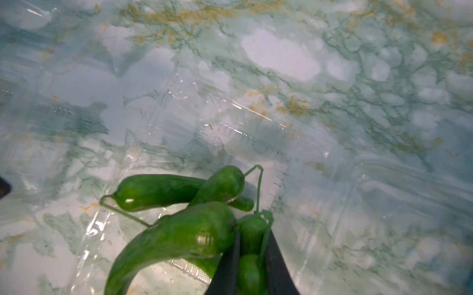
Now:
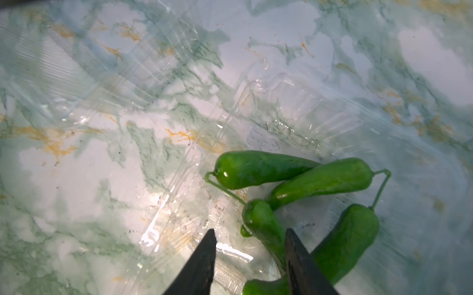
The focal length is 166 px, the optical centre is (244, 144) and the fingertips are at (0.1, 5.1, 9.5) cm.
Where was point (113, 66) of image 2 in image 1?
[13, 175]
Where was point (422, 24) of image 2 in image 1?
[257, 27]
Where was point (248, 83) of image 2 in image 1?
[134, 135]
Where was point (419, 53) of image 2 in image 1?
[262, 51]
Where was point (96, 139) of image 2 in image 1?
[21, 244]
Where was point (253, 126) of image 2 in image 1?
[151, 170]
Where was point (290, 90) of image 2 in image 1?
[169, 127]
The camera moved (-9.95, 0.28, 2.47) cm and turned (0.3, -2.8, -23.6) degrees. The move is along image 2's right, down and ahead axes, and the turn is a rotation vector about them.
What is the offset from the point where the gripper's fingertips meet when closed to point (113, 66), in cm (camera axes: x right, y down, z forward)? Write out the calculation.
Match in image 1: (13, 175)
Lens distortion: small
With the camera's turn undone = (13, 175) rotated by (-0.3, 2.8, 23.6) degrees = (42, 86)
Parallax in x = 42 − 113 = -71 px
Pixels from centre = 42 − 244 = -202 px
Depth = (focal length × move right − pixels from centre × move ahead) / parallax = (166 × (-9.95) − (-202) × 2.47) / (-71) = (-1651.7 − (-498.94)) / (-71) = -1152.76 / (-71) = 16.2 cm
Right of the camera ≈ -12.9 cm
Down from the camera ≈ -7.2 cm
From the fingertips = (right, down, depth) − fingertips = (-12.9, -7.2, 16.2) − (0.1, 5.1, 9.5) = (-13.0, -12.3, 6.7) cm
Between the fingers? no
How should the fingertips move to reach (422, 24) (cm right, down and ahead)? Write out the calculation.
Match in image 1: (257, 27)
Lens distortion: small
With the camera's turn undone = (257, 27) rotated by (-0.3, 2.8, 23.6) degrees = (311, 44)
Parallax in x = 311 − 422 = -111 px
Pixels from centre = 311 − 244 = 67 px
Depth = (focal length × move right − pixels from centre × move ahead) / parallax = (166 × (-9.95) − 67 × 2.47) / (-111) = (-1651.7 − 165.49) / (-111) = -1817.19 / (-111) = 16.4 cm
Right of the camera ≈ 17.7 cm
Down from the camera ≈ -11.2 cm
From the fingertips = (right, down, depth) − fingertips = (17.7, -11.2, 16.4) − (0.1, 5.1, 9.5) = (17.6, -16.3, 6.9) cm
Between the fingers? no
